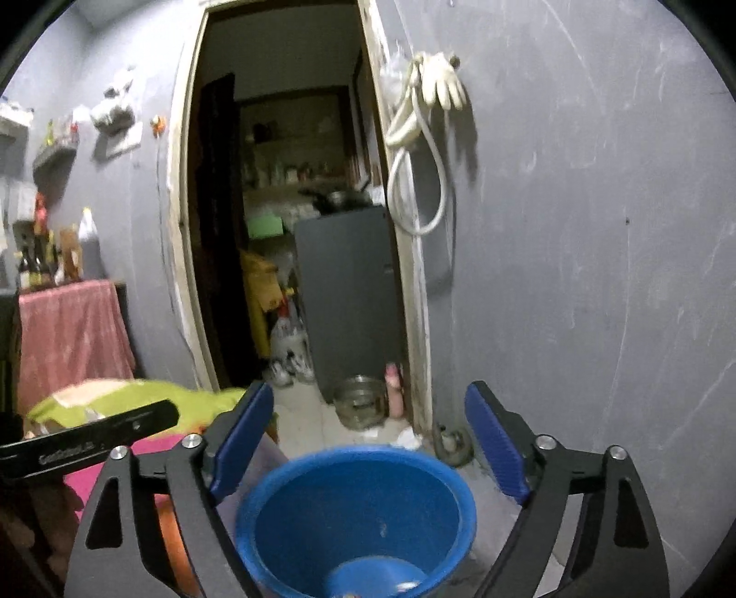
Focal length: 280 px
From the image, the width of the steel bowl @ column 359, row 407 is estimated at 213 millimeters.
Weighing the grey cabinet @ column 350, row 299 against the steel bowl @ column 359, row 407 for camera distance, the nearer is the steel bowl.
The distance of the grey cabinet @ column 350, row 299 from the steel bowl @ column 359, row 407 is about 450 millimeters.
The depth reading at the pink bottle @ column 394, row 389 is 1075 millimeters.
